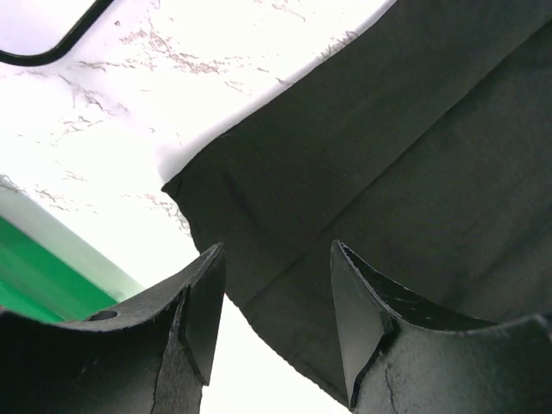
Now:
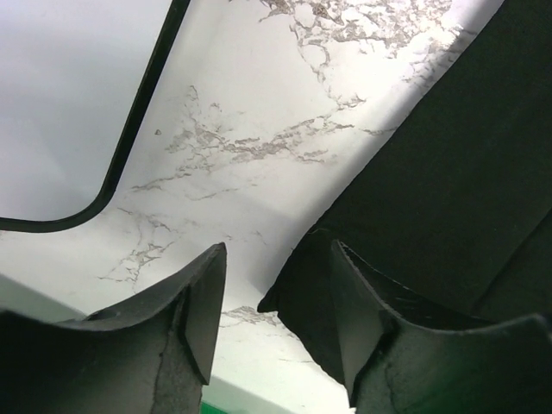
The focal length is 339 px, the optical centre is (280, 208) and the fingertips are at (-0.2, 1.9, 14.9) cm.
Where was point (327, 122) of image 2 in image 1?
[251, 63]
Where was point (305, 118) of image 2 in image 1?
[237, 54]
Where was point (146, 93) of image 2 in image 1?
out of view
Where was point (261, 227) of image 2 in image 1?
[180, 128]
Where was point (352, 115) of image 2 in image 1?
[270, 63]
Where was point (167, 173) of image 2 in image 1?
[115, 60]
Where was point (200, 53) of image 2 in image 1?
out of view
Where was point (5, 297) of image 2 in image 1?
out of view
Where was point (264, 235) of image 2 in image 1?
[181, 135]
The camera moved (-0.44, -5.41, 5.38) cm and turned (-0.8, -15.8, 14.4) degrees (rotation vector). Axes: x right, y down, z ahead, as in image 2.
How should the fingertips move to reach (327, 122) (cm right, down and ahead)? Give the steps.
In image 1: (251, 63)
Lens distortion: small
With the camera's turn undone = (251, 63) rotated by (0.8, 15.8, -14.4) degrees = (308, 58)
Shift in y = 58 - 122 = -64 px
Pixels from centre = 58 - 208 = -150 px
Depth = (focal length * move down - pixels from centre * move ahead) / shift = (339 * (-5.41) - (-150) * 5.38) / (-64) = (-1833.99 - (-807)) / (-64) = -1026.99 / (-64) = 16.0 cm
Right of the camera = (x - centre x) * depth / focal length = (327 - 280) * 16.0 / 339 = 2.2 cm
Down from the camera = (y - centre y) * depth / focal length = (122 - 208) * 16.0 / 339 = -4.1 cm
From the fingertips = (right, down, depth) - fingertips = (2.2, -4.1, 16.0) - (-0.2, 1.9, 14.9) = (2.4, -6.0, 1.1) cm
Between the fingers? no
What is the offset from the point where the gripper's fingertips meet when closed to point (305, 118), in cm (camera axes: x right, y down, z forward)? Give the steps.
In image 1: (237, 54)
Lens distortion: small
With the camera's turn undone = (237, 54) rotated by (0.8, 15.8, -14.4) degrees = (293, 54)
Shift in y = 54 - 118 = -64 px
Pixels from centre = 54 - 208 = -154 px
Depth = (focal length * move down - pixels from centre * move ahead) / shift = (339 * (-5.41) - (-154) * 5.38) / (-64) = (-1833.99 - (-828.52)) / (-64) = -1005.47 / (-64) = 15.7 cm
Right of the camera = (x - centre x) * depth / focal length = (305 - 280) * 15.7 / 339 = 1.2 cm
Down from the camera = (y - centre y) * depth / focal length = (118 - 208) * 15.7 / 339 = -4.2 cm
From the fingertips = (right, down, depth) - fingertips = (1.2, -4.2, 15.7) - (-0.2, 1.9, 14.9) = (1.4, -6.1, 0.8) cm
Between the fingers? no
